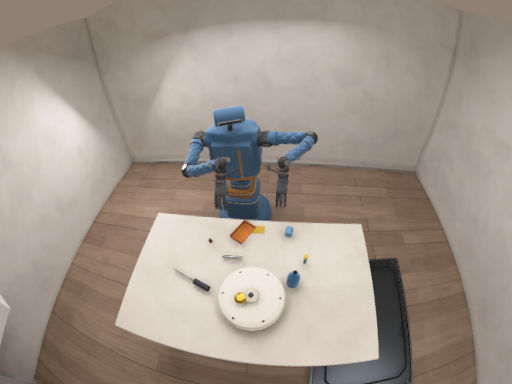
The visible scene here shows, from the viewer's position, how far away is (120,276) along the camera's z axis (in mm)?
1818

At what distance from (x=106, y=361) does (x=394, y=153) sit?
4339mm

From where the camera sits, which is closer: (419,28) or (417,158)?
(419,28)

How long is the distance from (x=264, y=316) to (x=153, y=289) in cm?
68.2

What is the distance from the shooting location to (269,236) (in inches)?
51.69

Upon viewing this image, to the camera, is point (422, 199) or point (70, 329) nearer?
point (70, 329)

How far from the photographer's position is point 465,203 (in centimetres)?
156.8

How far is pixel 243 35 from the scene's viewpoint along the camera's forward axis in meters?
1.818

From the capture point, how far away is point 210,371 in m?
1.224

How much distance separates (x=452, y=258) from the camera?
1648 mm

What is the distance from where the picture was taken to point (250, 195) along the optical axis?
73.85 inches

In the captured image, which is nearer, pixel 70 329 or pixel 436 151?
pixel 70 329

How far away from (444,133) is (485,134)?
75.9cm

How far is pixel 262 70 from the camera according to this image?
2.102m

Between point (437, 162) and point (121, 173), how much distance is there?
4.819m

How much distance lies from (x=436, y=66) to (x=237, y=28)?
8.019ft

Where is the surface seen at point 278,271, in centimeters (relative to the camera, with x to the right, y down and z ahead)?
(12.9, 45.5, 114.1)

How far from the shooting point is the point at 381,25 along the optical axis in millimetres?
1466

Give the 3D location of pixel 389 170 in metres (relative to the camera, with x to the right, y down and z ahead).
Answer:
(2.022, -0.326, 2.731)

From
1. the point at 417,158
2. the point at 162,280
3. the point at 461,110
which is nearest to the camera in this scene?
the point at 162,280

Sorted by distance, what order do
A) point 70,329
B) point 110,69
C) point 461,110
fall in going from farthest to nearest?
point 110,69, point 461,110, point 70,329

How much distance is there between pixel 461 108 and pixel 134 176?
186.19 inches

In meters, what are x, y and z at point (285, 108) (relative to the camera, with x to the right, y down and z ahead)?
(0.361, -1.022, 2.418)
